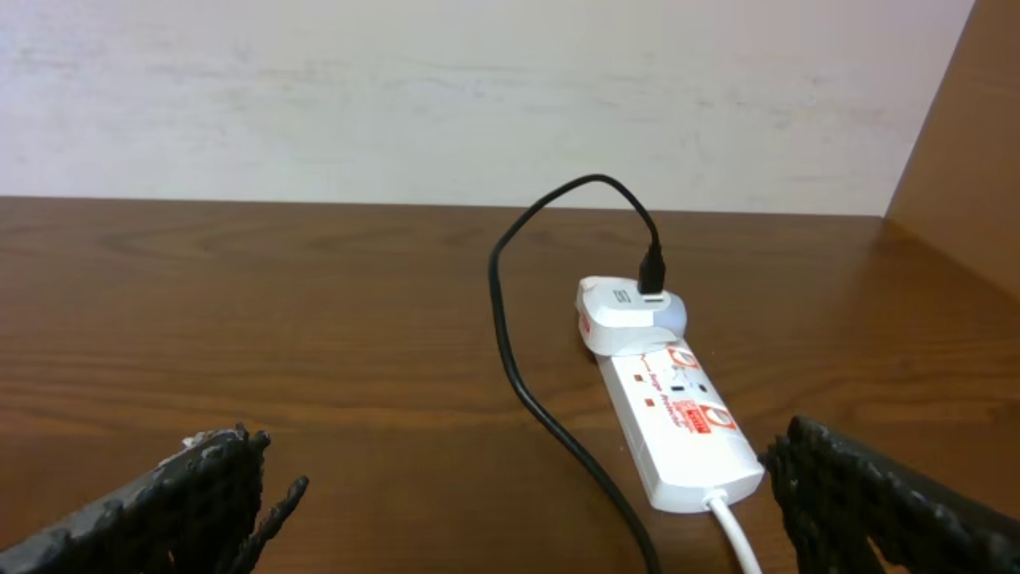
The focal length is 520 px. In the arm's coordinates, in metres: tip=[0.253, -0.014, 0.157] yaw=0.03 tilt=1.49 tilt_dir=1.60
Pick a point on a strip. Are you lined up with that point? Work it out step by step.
Strip: at (678, 421)
Where the gripper would land, going straight down: below the picture
Error right in the picture ≈ 0.105 m
Error up in the picture ≈ 0.159 m
Picture right, in the arm's axes = (cos(yaw), sin(yaw)) = (cos(0.03), sin(0.03)) = (1.000, 0.030)
Picture up, in the arm's axes = (-sin(yaw), cos(yaw)) = (-0.030, 1.000)
Move = error right × picture right + error up × picture up = 0.105 × (1.000, 0.030) + 0.159 × (-0.030, 1.000) = (0.100, 0.162) m
New position = tip + move = (0.253, -0.014) + (0.100, 0.162) = (0.353, 0.148) m
Distance to move = √(0.100² + 0.162²) = 0.190 m
Lined up (within 0.02 m)? 0.190 ≥ 0.02, so no
